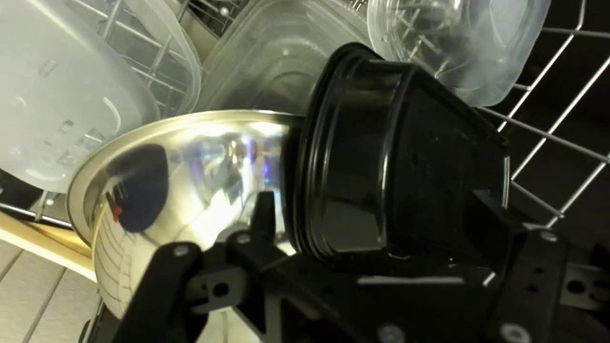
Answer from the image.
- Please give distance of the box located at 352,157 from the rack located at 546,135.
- 23.4 centimetres
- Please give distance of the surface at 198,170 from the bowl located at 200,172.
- 0.2 centimetres
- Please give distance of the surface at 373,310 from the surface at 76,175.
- 24.4 centimetres
